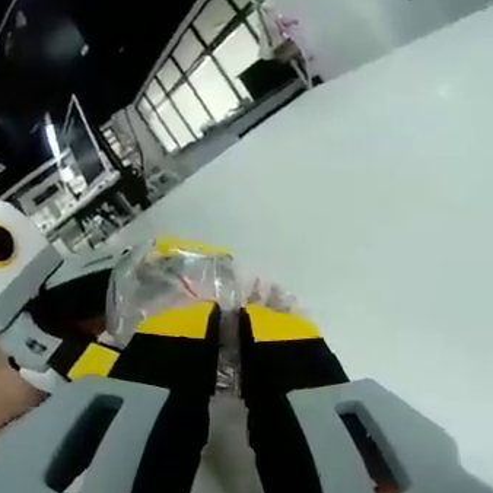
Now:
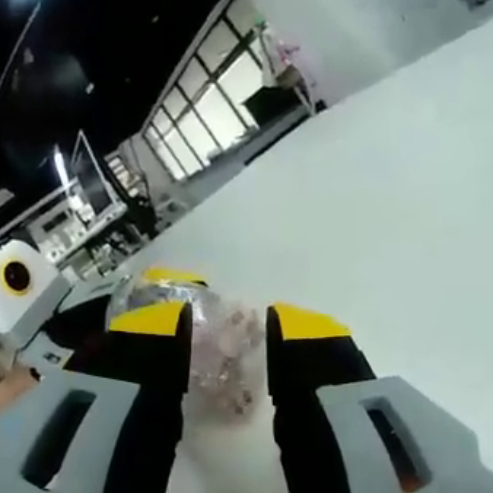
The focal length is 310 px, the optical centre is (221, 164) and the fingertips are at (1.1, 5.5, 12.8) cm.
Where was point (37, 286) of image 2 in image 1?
[22, 257]
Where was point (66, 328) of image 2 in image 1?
[51, 311]
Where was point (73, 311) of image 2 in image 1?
[64, 288]
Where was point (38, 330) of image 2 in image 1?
[20, 310]
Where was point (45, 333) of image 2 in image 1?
[29, 314]
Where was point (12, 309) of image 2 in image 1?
out of view
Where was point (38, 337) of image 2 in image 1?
[20, 319]
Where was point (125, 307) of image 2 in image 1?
[132, 282]
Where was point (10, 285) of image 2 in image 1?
out of view
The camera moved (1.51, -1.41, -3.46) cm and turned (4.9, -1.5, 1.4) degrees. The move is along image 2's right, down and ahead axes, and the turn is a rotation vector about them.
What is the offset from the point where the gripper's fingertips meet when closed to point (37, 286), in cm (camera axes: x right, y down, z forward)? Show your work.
Same point in image 1: (22, 257)
Lens distortion: too large to triangulate
Depth ≈ 17.5 cm
Right of the camera ≈ -12.8 cm
Down from the camera ≈ 8.5 cm
Offset = (right, down, depth) - fingertips = (-12.8, 8.5, 17.5) - (1.1, 5.5, 12.8) = (-13.9, 3.0, 4.7) cm
Between the fingers? no
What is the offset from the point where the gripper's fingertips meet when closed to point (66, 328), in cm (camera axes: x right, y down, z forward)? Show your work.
Same point in image 1: (51, 311)
Lens distortion: too large to triangulate
Depth ≈ 17.6 cm
Right of the camera ≈ -11.0 cm
Down from the camera ≈ 11.6 cm
Offset = (right, down, depth) - fingertips = (-11.0, 11.6, 17.6) - (1.1, 5.5, 12.8) = (-12.1, 6.1, 4.8) cm
Between the fingers? no
